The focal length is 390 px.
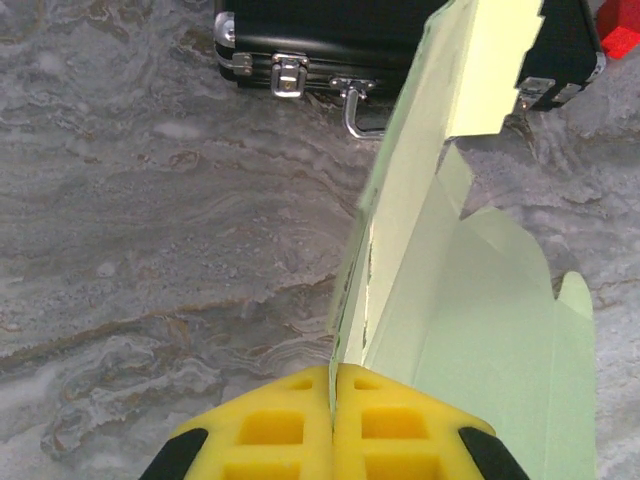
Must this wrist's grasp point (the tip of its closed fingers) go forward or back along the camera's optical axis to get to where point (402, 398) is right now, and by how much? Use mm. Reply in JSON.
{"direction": "back", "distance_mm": 21}

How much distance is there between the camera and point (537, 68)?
0.969 ft

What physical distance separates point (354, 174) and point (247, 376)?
0.551 feet

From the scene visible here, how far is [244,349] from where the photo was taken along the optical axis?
0.259 metres

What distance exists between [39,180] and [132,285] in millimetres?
101

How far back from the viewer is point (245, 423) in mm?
67

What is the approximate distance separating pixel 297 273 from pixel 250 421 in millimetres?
210

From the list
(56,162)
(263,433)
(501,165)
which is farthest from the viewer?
(501,165)

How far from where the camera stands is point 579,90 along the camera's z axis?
1.046 ft

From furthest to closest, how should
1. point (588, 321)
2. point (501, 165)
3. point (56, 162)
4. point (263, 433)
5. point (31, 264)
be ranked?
1. point (501, 165)
2. point (588, 321)
3. point (56, 162)
4. point (31, 264)
5. point (263, 433)

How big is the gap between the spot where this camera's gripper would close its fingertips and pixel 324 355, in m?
0.178

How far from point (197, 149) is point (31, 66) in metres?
0.141

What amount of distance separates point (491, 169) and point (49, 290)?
342 millimetres

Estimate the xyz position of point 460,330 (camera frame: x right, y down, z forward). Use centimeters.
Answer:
(9.5, 6.3, 27.5)

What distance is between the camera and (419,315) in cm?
27.3

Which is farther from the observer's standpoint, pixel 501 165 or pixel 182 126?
pixel 501 165

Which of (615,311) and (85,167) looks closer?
(85,167)

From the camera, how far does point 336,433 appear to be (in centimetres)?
6.2

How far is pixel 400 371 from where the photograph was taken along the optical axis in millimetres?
259

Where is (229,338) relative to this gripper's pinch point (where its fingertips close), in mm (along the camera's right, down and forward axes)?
(-64, 30, 166)

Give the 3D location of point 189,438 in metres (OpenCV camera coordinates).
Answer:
(-0.021, 0.031, 0.061)

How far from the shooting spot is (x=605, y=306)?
0.310m

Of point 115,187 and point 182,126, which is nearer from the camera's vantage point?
point 115,187

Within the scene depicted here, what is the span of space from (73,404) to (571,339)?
0.343 metres

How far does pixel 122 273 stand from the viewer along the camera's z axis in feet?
0.854

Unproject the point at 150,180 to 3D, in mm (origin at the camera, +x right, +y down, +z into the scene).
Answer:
(-126, -43, 282)

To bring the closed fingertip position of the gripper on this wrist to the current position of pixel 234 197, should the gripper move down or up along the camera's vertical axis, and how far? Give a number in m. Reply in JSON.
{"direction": "up", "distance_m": 0.067}
